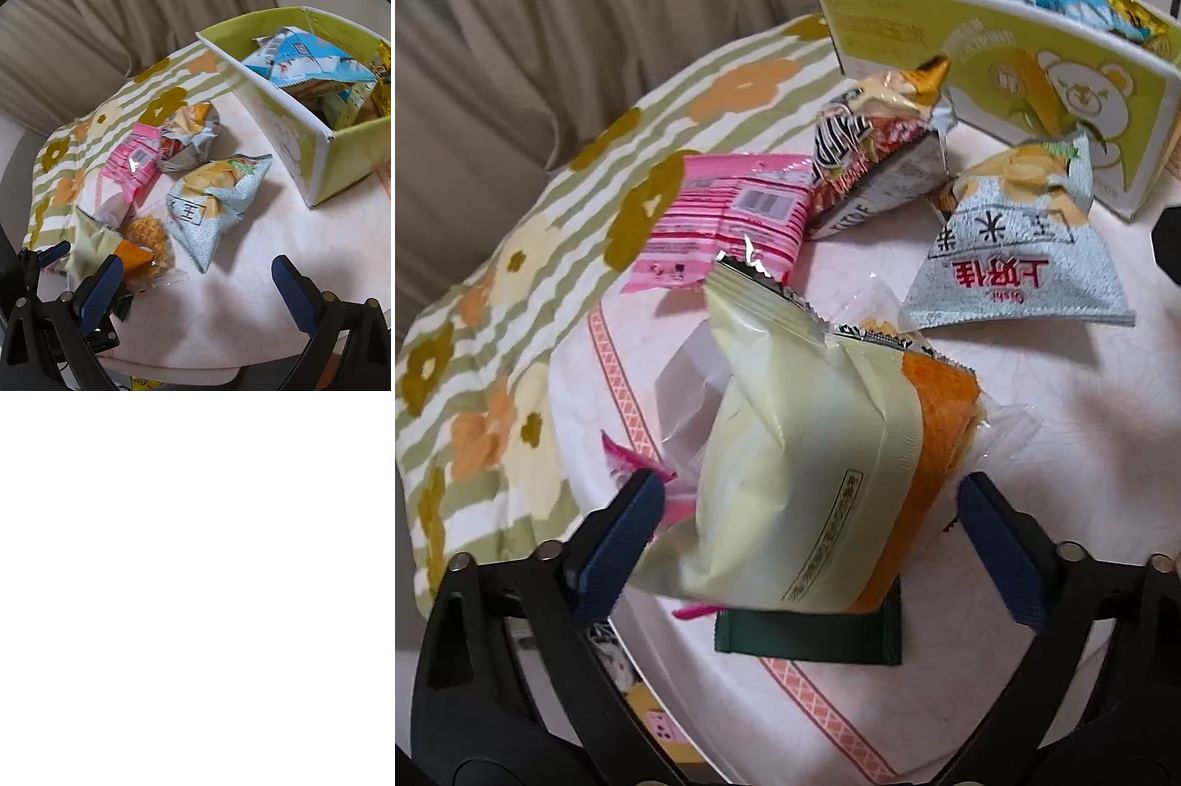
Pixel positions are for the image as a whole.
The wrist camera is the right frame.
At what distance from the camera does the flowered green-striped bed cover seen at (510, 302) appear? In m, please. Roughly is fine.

Depth: 0.71 metres.

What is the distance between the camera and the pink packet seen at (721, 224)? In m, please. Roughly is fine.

About 0.20 metres from the camera.

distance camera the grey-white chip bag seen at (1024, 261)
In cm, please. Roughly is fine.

About 12 centimetres.

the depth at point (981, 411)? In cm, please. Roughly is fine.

I'd estimate 16 centimetres.

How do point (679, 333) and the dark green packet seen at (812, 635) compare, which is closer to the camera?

It looks like the dark green packet seen at (812, 635) is nearer.

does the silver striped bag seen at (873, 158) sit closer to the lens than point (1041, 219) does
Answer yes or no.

No

